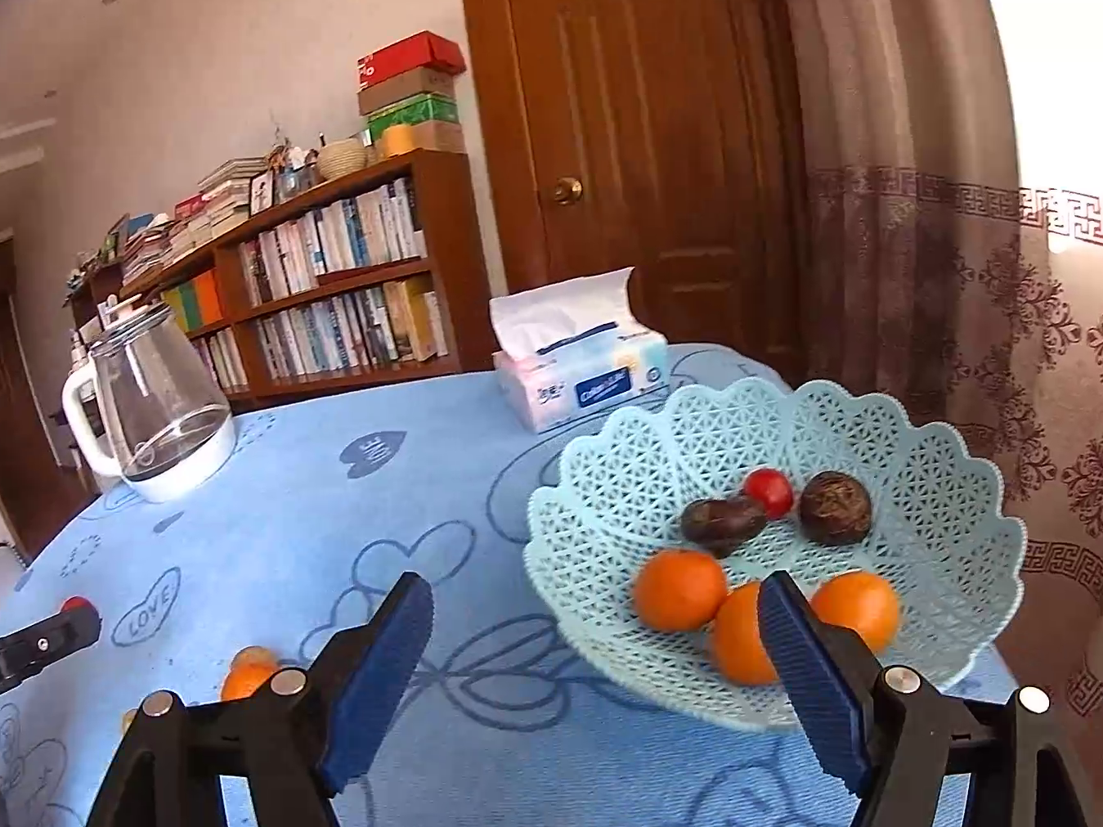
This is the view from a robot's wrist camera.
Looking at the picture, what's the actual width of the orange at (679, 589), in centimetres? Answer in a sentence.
A gripper closing on the orange at (679, 589) needs an opening of about 3.8 centimetres.
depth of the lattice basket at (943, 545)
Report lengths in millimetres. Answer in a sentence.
The camera sees the lattice basket at (943, 545) at a depth of 187 millimetres.
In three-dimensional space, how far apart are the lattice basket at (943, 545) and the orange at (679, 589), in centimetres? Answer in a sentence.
Going straight from the lattice basket at (943, 545) to the orange at (679, 589) covers 12.8 centimetres.
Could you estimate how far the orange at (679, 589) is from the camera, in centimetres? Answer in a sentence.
Measured from the camera, the orange at (679, 589) is 18.7 centimetres away.
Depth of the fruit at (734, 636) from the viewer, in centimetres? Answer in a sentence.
The distance between the lens and the fruit at (734, 636) is 16.7 centimetres.
